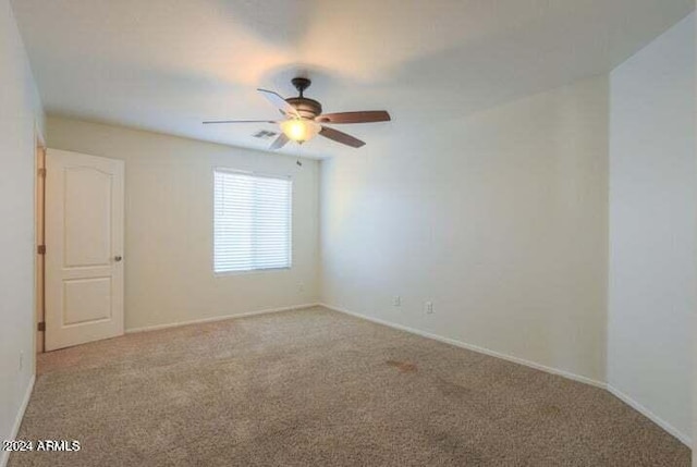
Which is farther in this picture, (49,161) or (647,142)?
(49,161)

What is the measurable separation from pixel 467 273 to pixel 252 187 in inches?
131

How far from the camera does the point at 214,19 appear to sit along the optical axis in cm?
222

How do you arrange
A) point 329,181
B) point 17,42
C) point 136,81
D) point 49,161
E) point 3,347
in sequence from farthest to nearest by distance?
point 329,181 > point 49,161 > point 136,81 > point 17,42 > point 3,347

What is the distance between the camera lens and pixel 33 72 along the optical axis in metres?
2.92

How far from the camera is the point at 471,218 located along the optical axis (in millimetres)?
3947

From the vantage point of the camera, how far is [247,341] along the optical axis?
4.16 metres

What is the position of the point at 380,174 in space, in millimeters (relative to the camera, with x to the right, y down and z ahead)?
(440, -805, 5066)

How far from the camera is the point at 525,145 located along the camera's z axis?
137 inches

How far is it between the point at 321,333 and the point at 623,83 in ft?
12.3

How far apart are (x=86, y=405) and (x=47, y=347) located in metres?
1.68

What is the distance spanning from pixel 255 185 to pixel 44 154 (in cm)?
247

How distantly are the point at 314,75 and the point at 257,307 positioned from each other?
365cm

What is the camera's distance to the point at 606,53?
2.62 metres

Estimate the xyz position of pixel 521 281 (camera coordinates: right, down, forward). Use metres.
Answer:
(1.64, 0.45, 3.51)

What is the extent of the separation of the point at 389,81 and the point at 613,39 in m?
1.55

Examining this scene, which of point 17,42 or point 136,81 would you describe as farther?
point 136,81

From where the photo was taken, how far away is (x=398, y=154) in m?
4.80

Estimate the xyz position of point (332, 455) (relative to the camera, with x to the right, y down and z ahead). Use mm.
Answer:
(-88, 1233, 2055)

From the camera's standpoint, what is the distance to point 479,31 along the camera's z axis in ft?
7.69

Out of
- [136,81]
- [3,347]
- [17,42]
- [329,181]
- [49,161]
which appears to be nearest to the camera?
[3,347]

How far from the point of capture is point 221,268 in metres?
5.21
